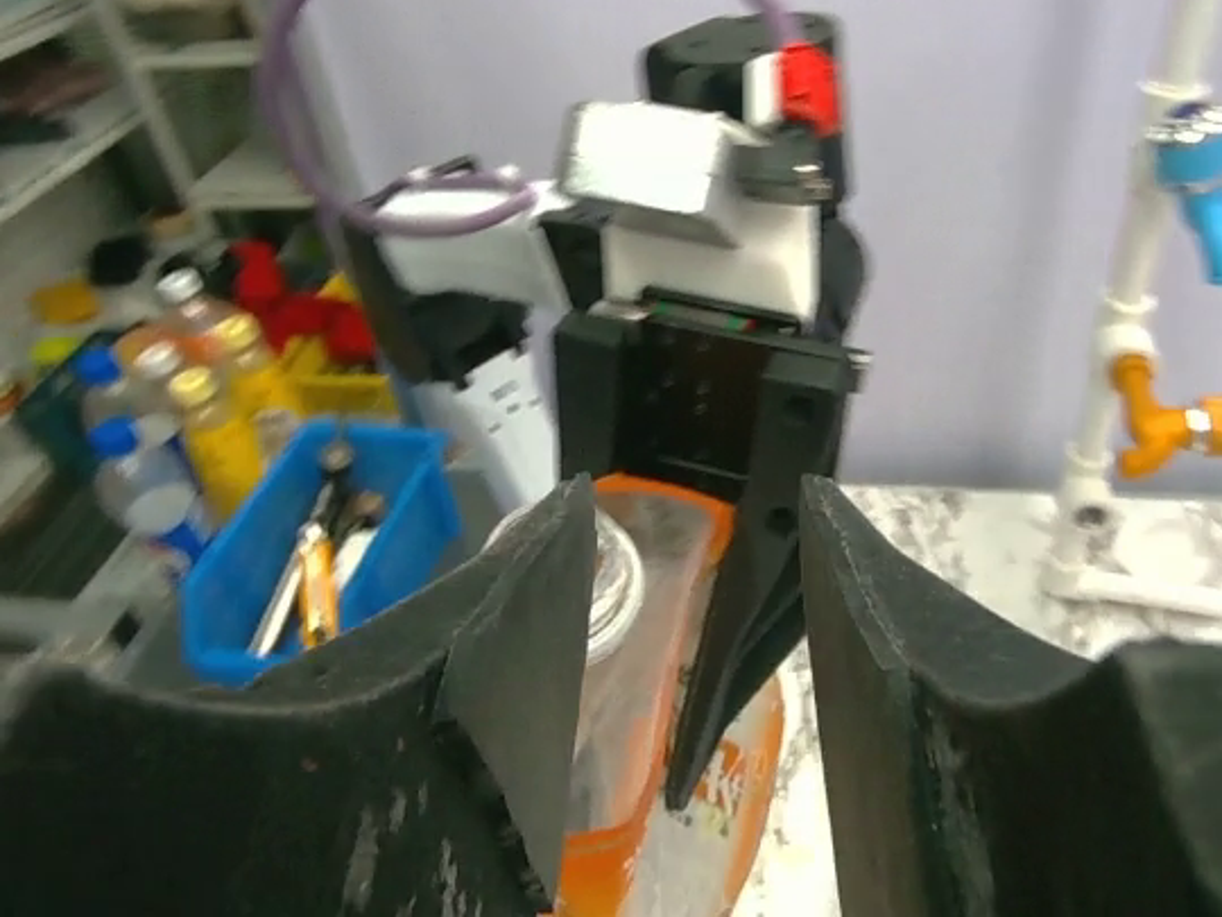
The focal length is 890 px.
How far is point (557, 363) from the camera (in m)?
0.246
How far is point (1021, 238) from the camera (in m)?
0.769
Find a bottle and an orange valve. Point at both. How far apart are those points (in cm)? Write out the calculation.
Bottle: pixel (218, 440), depth ≈ 79.2 cm
Orange valve: pixel (1214, 429), depth ≈ 53.5 cm
Difference across the image ≈ 75.5 cm
Depth difference = 79.2 - 53.5 = 25.7 cm
Straight-line distance = sqrt(difference across the image^2 + depth difference^2) = sqrt(75.5^2 + 25.7^2) = 79.8 cm
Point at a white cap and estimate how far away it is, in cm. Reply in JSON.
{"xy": [177, 284], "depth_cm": 92.7}
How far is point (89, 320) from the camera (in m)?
2.520
